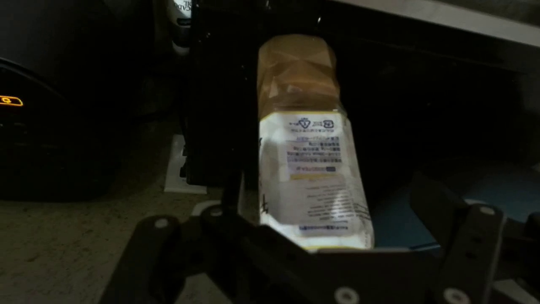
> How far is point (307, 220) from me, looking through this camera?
Looks like 16 cm.
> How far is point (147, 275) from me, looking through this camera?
Looks like 8 cm.
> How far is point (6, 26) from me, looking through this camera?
Looks like 26 cm.
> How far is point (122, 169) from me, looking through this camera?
Looks like 51 cm.
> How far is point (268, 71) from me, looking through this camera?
Looks like 22 cm.
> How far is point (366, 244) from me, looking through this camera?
Looks like 15 cm.
